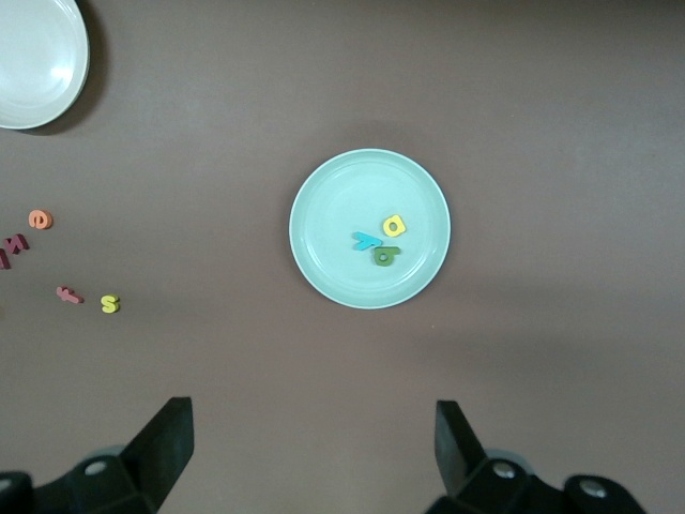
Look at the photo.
Q: Taking 20cm as the threshold, is the point at (438, 182) beyond it from the camera? Yes or no?
A: yes
Q: Find a green plate. Give the pixel, then the depth in cm.
A: (369, 227), 52.9cm
Q: Would the point at (532, 162) be more than 38cm from the camera in this shot? Yes or no?
A: yes
